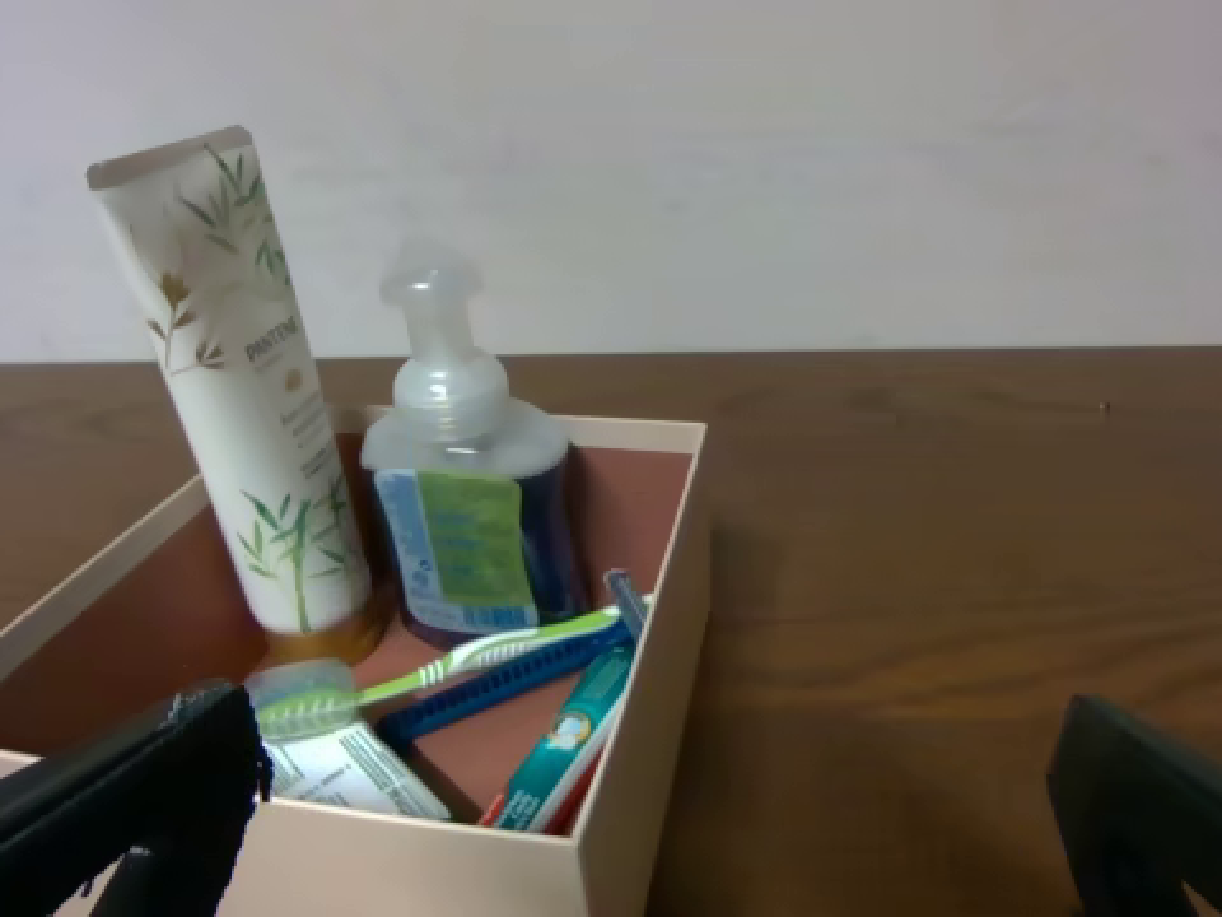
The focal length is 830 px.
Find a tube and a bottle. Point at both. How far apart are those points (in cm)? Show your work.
Tube: at (179, 192), depth ≈ 25.9 cm
Bottle: at (467, 447), depth ≈ 29.6 cm
Difference across the image ≈ 11.6 cm
Depth difference = 29.6 − 25.9 = 3.7 cm
Total distance = √(difference across the image² + depth difference²) = √(11.6² + 3.7²) = 12.2 cm
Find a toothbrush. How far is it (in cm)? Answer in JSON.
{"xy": [314, 709], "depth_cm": 27.6}
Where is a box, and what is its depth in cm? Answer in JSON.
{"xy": [138, 627], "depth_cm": 28.8}
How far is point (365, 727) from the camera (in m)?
0.281
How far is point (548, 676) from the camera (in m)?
0.327
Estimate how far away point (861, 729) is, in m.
0.306
